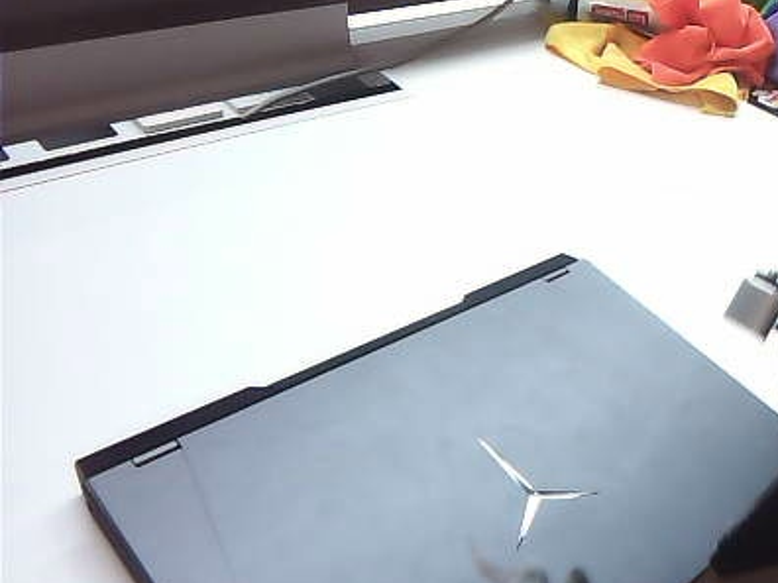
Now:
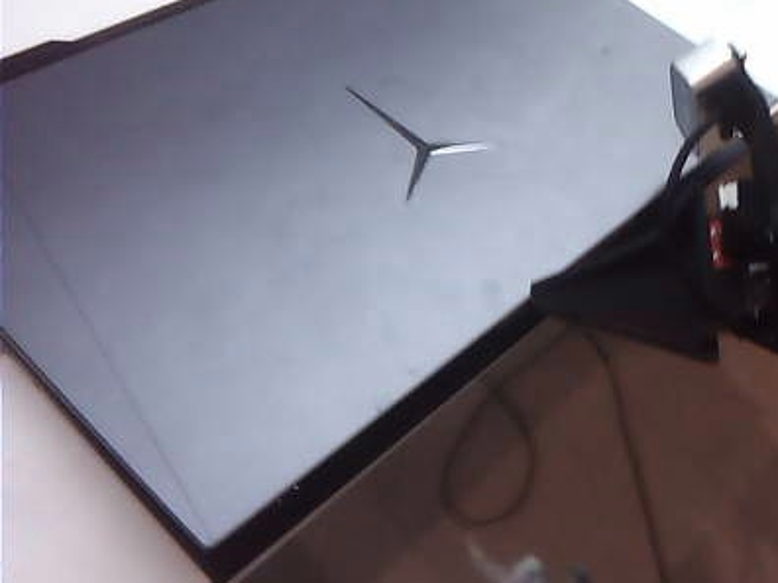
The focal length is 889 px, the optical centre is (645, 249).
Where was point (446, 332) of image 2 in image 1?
out of view
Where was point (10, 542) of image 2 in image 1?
out of view
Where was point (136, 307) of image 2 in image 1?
out of view
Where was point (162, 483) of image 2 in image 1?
out of view
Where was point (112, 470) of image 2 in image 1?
out of view
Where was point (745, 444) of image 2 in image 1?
out of view
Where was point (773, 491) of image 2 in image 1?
out of view
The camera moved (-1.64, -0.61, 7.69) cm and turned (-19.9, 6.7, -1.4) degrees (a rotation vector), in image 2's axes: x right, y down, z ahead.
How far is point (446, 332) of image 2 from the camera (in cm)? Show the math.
In image 1: out of view, so can't triangulate
Depth by eye ≈ 40.5 cm
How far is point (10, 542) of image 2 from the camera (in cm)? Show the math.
In image 1: out of view, so can't triangulate
Depth by eye ≈ 32.5 cm
